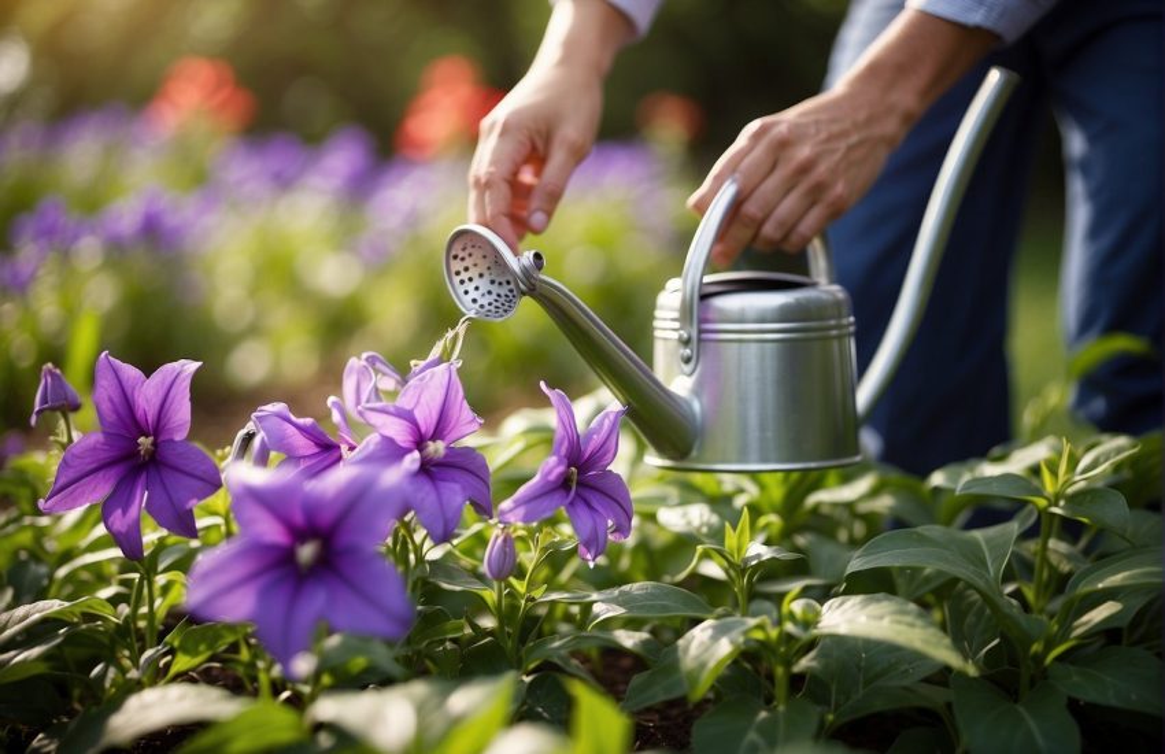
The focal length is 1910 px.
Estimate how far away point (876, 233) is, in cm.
154.9
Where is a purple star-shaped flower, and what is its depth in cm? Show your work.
Position in the image: (307, 557)
Endpoints: (187, 601), (403, 513)
Size in the image = sqrt((403 - 187)**2 + (601 - 513)**2) = 233 px
Actual size ~ 10.5 cm
Depth = focal length * actual size / size in the image = 1910 * 10.5 / 233 = 86.1 cm
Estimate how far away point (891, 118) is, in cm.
121.1
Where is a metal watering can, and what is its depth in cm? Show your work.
Position in the image: (738, 332)
Endpoints: (466, 311), (927, 295)
Size in the image = sqrt((927 - 466)**2 + (311 - 295)**2) = 461 px
Actual size ~ 27.6 cm
Depth = focal length * actual size / size in the image = 1910 * 27.6 / 461 = 114.4 cm
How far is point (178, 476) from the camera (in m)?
0.986
